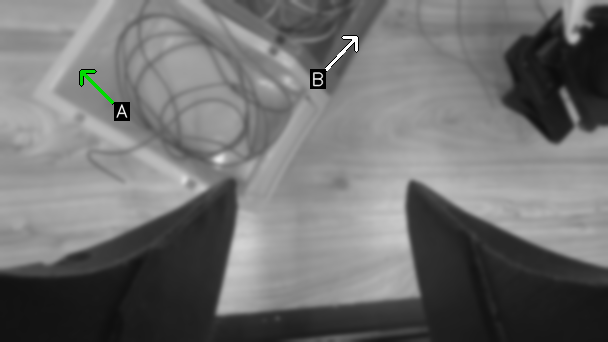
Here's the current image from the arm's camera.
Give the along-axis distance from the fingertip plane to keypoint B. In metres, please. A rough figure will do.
0.20

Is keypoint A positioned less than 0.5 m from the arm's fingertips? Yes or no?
yes

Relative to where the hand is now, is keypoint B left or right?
right

